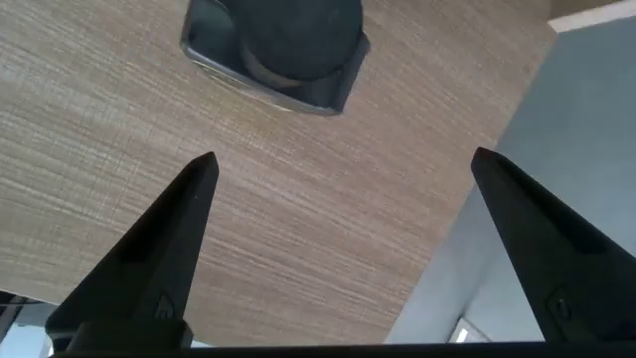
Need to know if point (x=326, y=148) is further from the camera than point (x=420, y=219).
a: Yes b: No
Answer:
b
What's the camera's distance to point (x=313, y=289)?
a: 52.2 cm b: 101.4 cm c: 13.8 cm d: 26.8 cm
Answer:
d
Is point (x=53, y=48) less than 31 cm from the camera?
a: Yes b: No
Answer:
a
